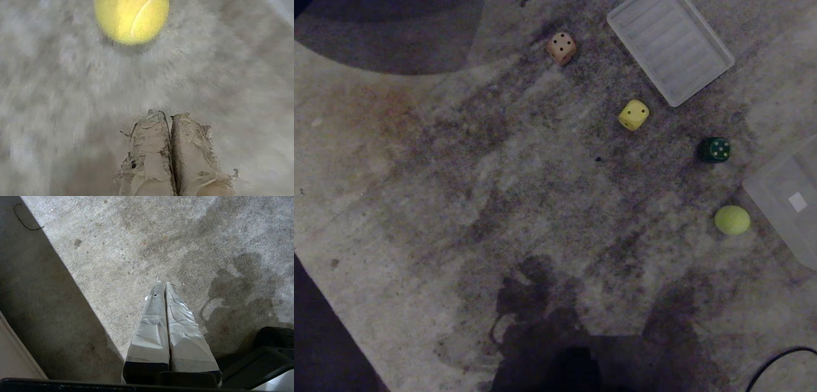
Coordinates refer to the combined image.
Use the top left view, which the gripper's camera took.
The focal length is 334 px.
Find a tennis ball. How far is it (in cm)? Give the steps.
Location: (131, 2)
Edge pixels: (94, 6), (169, 2)
Apparent span = sqrt((169 - 94)**2 + (6 - 2)**2) = 75 px
Real span ~ 6.4 cm
Distance from the camera = focal length * real span / apparent span = 334 * 6.4 / 75 = 28.5 cm
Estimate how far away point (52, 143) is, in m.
0.40
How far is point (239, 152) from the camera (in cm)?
41.0
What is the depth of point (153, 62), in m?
0.35
